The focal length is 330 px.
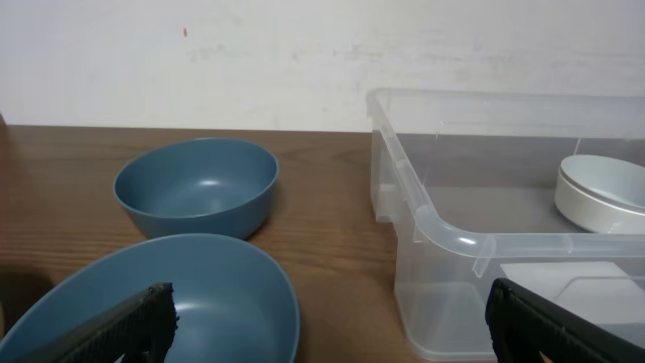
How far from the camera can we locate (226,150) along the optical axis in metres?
0.41

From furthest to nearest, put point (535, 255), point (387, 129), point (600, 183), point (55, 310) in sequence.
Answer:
point (600, 183)
point (387, 129)
point (55, 310)
point (535, 255)

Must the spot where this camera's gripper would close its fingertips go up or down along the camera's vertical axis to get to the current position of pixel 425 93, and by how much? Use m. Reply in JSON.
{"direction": "up", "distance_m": 0.138}

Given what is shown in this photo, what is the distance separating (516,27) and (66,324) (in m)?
0.65

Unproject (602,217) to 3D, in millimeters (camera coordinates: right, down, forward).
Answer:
(299, 38, 348)

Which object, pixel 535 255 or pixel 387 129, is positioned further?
pixel 387 129

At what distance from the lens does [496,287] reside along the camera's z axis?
0.09 meters

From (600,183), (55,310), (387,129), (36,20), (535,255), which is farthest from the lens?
(36,20)

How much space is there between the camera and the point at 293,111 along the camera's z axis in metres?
0.59

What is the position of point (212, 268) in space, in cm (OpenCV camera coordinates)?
(-9.0, 6.9, 26.0)

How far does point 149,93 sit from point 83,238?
31.9 centimetres

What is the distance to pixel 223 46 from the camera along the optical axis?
52.9 cm

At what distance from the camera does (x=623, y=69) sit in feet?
1.79

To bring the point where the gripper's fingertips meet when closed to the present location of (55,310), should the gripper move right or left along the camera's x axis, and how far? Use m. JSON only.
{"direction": "left", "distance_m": 0.167}

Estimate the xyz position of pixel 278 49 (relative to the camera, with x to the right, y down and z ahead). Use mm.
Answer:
(-75, -216, 531)

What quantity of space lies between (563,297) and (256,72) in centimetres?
50.9

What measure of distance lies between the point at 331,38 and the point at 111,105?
0.41 meters

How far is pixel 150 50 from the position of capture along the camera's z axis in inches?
20.93

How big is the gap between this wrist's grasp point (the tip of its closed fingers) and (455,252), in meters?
0.10

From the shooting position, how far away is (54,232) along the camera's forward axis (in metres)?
0.34

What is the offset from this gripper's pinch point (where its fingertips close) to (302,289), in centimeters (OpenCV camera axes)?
(-1.8, 6.3, 19.8)

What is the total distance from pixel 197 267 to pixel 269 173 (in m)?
0.14

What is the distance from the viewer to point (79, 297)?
0.22 meters

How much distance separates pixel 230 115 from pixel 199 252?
0.38 metres

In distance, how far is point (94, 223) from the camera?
14.17 inches

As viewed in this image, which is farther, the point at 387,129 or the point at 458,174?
the point at 458,174

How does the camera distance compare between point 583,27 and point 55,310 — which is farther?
point 583,27
